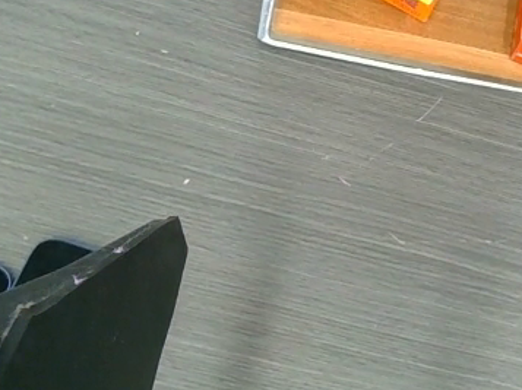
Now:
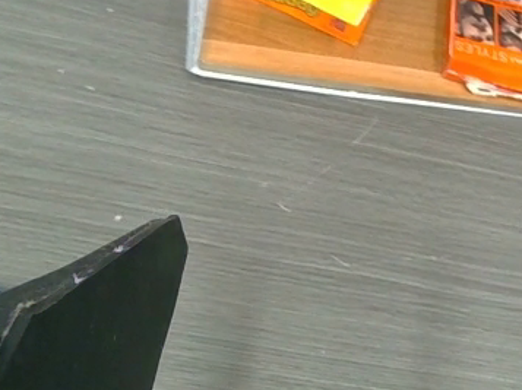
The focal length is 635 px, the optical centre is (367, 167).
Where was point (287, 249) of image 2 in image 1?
[345, 222]
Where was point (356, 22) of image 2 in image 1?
[428, 1]
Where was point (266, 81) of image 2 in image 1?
[335, 53]
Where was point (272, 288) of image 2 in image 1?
[329, 260]
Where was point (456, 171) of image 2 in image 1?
[517, 156]
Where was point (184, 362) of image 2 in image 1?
[243, 325]
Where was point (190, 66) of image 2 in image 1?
[262, 35]
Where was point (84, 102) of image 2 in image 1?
[158, 66]
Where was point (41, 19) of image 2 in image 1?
out of view
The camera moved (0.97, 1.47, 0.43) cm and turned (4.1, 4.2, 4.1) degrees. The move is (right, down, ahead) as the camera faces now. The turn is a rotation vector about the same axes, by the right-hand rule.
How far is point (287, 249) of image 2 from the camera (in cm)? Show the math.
Same point in image 1: (345, 222)
Lens distortion: small
With the camera's turn undone = (345, 222) rotated by (-4.1, -4.2, -4.1) degrees = (304, 272)
Parallax in y = 272 − 249 = 23 px
Pixels from centre = 272 − 167 = 105 px
Depth = (focal length × move down − pixels from centre × move ahead) ÷ parallax = (635 × 1.47 − 105 × 0.43) ÷ 23 = (933.45 − 45.15) ÷ 23 = 888.3 ÷ 23 = 38.6 cm
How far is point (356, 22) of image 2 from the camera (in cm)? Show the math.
Same point in image 1: (428, 1)
Lens distortion: small
With the camera's turn undone = (428, 1) rotated by (-4.1, -4.2, -4.1) degrees = (371, 47)
Parallax in y = 47 − 22 = 25 px
Pixels from centre = 47 − 167 = -120 px
Depth = (focal length × move down − pixels from centre × move ahead) ÷ parallax = (635 × 1.47 − (-120) × 0.43) ÷ 25 = (933.45 − (-51.6)) ÷ 25 = 985.05 ÷ 25 = 39.4 cm
